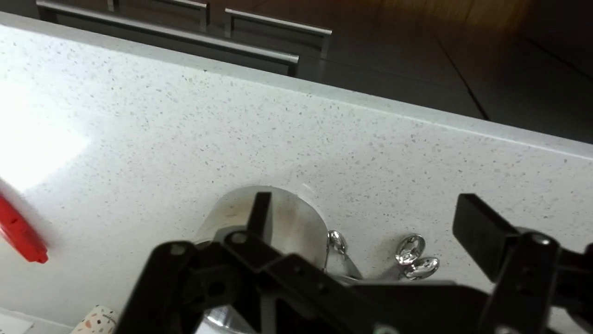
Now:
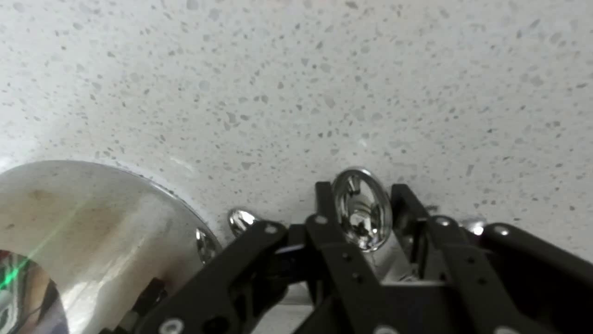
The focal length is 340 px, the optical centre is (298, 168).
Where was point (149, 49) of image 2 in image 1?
[332, 169]
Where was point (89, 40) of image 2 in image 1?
[310, 159]
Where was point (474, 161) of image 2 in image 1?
[438, 239]
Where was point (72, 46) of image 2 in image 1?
[301, 159]
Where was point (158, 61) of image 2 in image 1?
[333, 174]
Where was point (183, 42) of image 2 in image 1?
[347, 171]
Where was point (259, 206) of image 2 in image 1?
[344, 232]
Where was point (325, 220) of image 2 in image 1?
on the gripper
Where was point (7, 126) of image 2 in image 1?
[249, 173]
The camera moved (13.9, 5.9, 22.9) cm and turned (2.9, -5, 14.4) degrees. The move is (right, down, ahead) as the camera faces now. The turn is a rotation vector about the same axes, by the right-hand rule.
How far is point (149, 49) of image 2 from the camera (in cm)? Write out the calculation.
Same point in image 1: (332, 169)
Lens distortion: small
With the camera's turn undone = (332, 169) rotated by (-2.9, 5, -14.4) degrees = (363, 174)
Parallax in x = 363 - 149 = 214 px
Pixels from centre = 363 - 298 = 65 px
Depth = (focal length * move right - pixels from centre * move ahead) / parallax = (340 * 13.9 - 65 * 22.9) / 214 = (4726 - 1488.5) / 214 = 3237.5 / 214 = 15.1 cm
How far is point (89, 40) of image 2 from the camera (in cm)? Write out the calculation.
Same point in image 1: (310, 159)
Lens distortion: small
With the camera's turn undone = (310, 159) rotated by (-2.9, 5, -14.4) degrees = (339, 170)
Parallax in x = 339 - 89 = 250 px
Pixels from centre = 339 - 298 = 41 px
Depth = (focal length * move right - pixels from centre * move ahead) / parallax = (340 * 13.9 - 41 * 22.9) / 250 = (4726 - 938.9) / 250 = 3787.1 / 250 = 15.1 cm
